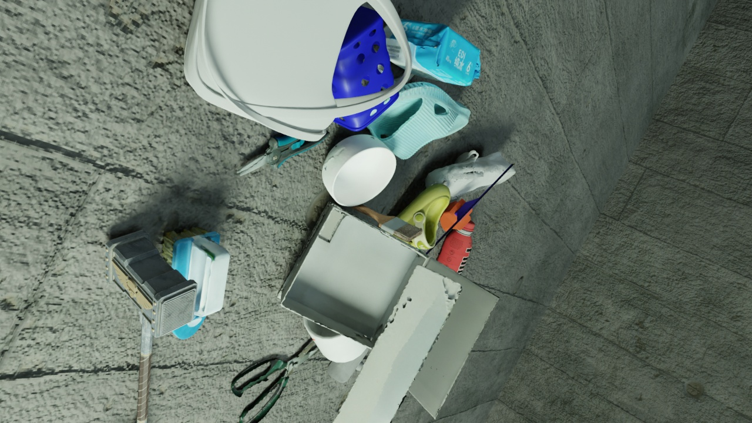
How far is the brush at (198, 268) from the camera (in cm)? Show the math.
Edges: (185, 237), (189, 338)
Physical size across the line of sight: about 11.4 cm
Size in the image = sqrt((189 - 185)^2 + (338 - 237)^2) = 101 px
Focal length: about 540 px
Depth = focal length * physical size / size in the image = 540 * 11.4 / 101 = 61.0 cm
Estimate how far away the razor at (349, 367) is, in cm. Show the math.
Edges: (328, 366), (369, 351)
Physical size across the line of sight: about 8.6 cm
Size in the image = sqrt((369 - 328)^2 + (366 - 351)^2) = 44 px
Depth = focal length * physical size / size in the image = 540 * 8.6 / 44 = 105.5 cm
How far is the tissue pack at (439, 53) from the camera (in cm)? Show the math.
Edges: (386, 39), (481, 63)
Physical size across the line of sight: about 13.1 cm
Size in the image = sqrt((481 - 386)^2 + (63 - 39)^2) = 98 px
Depth = focal length * physical size / size in the image = 540 * 13.1 / 98 = 72.2 cm
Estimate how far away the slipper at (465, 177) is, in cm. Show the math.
Edges: (426, 187), (506, 160)
Physical size across the line of sight: about 16.5 cm
Size in the image = sqrt((506 - 426)^2 + (187 - 160)^2) = 84 px
Depth = focal length * physical size / size in the image = 540 * 16.5 / 84 = 106.1 cm
